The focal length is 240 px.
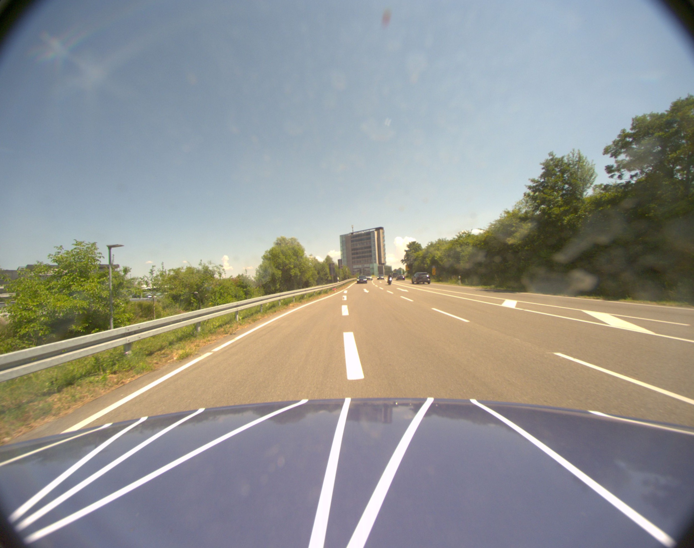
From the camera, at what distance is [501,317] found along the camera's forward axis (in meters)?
8.73

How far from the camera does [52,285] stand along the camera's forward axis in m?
10.7

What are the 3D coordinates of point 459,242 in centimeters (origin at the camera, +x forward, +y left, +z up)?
(3817, -1739, 539)

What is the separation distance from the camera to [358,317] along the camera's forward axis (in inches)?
377

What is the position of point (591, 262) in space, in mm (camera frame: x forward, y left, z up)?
(16259, -16188, 983)

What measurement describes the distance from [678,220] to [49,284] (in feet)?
99.7

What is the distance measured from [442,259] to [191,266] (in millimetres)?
38502

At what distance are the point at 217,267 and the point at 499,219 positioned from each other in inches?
1099

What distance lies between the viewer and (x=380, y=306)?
490 inches

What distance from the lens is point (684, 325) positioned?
6.75m

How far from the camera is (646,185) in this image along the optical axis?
13983 millimetres

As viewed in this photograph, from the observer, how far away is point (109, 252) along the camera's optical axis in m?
11.6

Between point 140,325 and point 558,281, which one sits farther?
point 558,281

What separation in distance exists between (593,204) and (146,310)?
29998 mm

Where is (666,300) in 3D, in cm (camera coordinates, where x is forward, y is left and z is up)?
(1151, -1505, -110)

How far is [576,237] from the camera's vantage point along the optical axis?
17198mm

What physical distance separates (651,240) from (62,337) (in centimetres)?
2983

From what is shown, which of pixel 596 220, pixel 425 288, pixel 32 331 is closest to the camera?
pixel 32 331

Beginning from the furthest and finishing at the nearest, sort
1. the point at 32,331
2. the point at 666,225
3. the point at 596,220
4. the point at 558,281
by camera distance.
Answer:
the point at 558,281, the point at 596,220, the point at 666,225, the point at 32,331

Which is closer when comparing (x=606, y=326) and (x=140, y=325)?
(x=606, y=326)

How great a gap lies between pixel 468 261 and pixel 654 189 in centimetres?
1958

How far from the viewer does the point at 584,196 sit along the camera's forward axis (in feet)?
57.8

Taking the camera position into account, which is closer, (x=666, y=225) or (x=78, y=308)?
(x=78, y=308)
